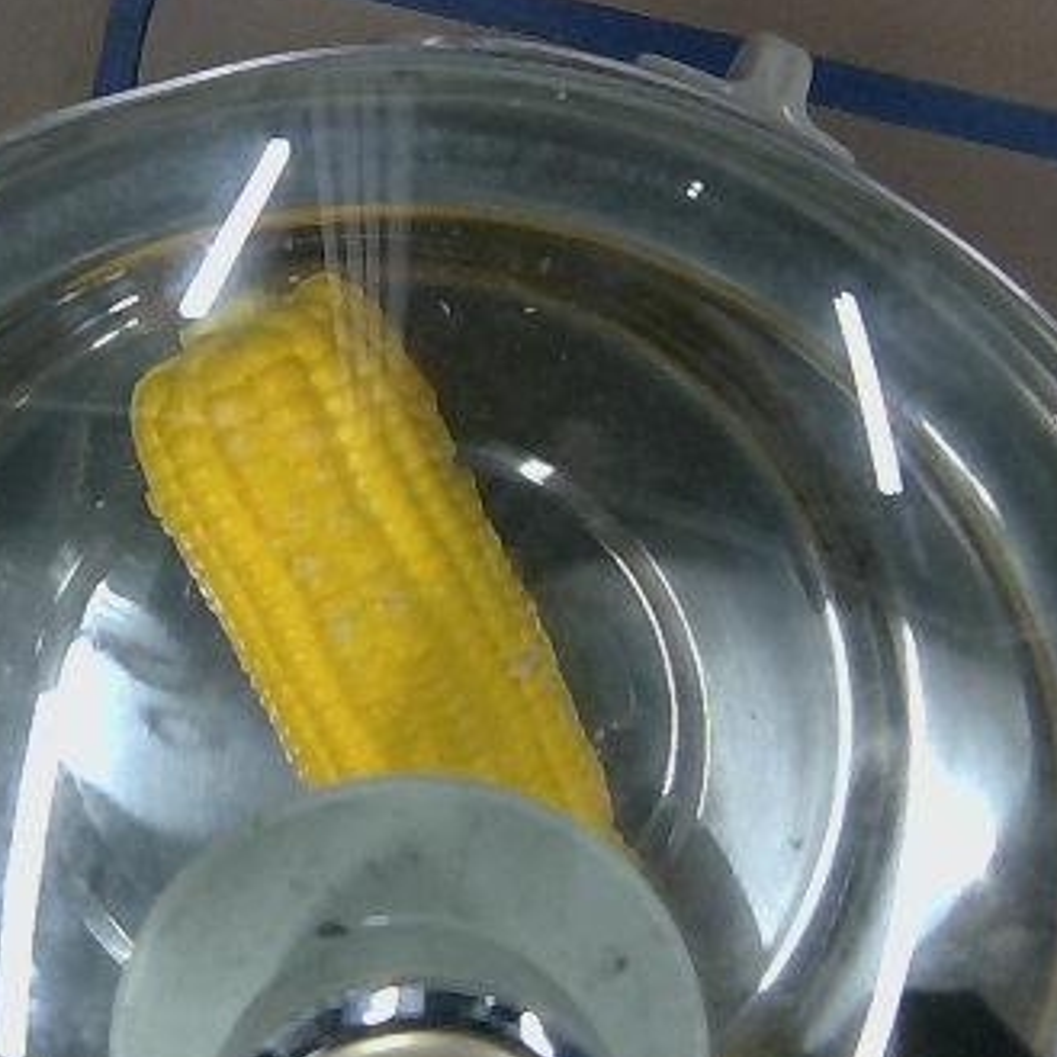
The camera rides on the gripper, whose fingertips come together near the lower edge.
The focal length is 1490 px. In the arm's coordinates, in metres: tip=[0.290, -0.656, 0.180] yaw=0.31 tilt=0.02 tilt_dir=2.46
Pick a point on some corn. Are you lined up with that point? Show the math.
Corn: at (310, 489)
Spot straight below the gripper: (435, 1036)
Gap right in the picture ≈ -0.014 m
Gap up in the picture ≈ 0.054 m
Picture right, in the arm's axes = (cos(yaw), sin(yaw)) = (cos(0.31), sin(0.31)) = (0.952, 0.305)
Picture up, in the arm's axes = (-sin(yaw), cos(yaw)) = (-0.305, 0.952)
Move = gap right × picture right + gap up × picture up = -0.014 × (0.952, 0.305) + 0.054 × (-0.305, 0.952) = (-0.030, 0.047) m
New position = tip + move = (0.290, -0.656) + (-0.030, 0.047) = (0.260, -0.609) m
Length of the move = √((-0.030)² + 0.047²) = 0.056 m
Lined up (within 0.02 m)? 0.056 ≥ 0.02, so no
